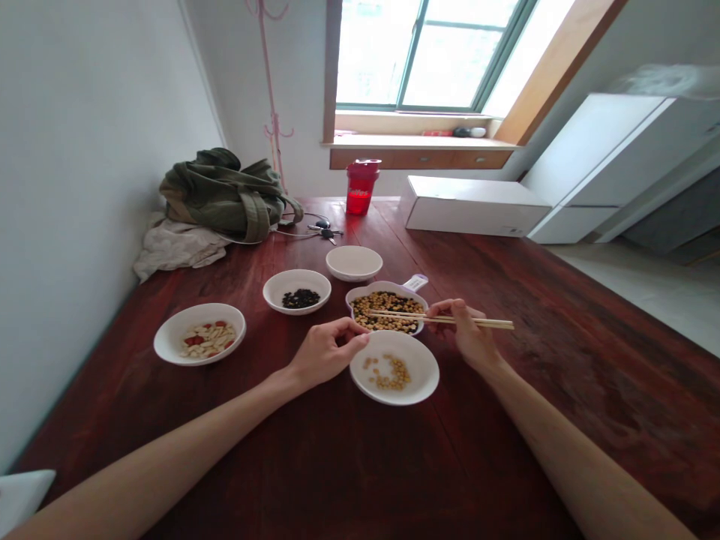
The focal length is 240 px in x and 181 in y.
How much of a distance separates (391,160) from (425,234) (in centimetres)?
155.2

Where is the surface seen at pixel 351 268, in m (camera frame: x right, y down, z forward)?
(-0.018, -0.005, 0.474)

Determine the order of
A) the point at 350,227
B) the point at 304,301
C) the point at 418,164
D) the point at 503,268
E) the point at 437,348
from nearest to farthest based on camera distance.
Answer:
the point at 437,348 → the point at 304,301 → the point at 503,268 → the point at 350,227 → the point at 418,164

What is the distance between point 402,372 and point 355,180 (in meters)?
0.624

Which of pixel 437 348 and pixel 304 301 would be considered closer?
pixel 437 348

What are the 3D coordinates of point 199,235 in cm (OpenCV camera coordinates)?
(-35.7, -10.1, 48.4)

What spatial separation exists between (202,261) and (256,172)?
0.372 m

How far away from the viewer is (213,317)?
36.9cm

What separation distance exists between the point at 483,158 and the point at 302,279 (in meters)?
2.274

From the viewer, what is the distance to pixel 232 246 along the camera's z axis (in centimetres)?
56.2

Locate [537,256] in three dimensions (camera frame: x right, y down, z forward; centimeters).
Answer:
(46.8, -4.9, 69.7)

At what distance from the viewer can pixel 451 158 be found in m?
1.967

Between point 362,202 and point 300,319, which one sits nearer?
point 300,319

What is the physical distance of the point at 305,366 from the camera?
0.302 metres

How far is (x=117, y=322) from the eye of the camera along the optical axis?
0.368m

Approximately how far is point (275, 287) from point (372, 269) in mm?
196

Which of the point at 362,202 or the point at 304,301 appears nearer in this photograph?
the point at 304,301

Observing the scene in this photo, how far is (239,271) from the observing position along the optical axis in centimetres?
50.1

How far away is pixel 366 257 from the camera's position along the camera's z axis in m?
0.502

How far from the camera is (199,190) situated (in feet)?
1.701

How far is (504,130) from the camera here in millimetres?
2060

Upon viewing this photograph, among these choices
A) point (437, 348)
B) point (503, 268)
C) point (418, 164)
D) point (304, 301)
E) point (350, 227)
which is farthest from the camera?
point (418, 164)

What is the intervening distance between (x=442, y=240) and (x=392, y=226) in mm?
153
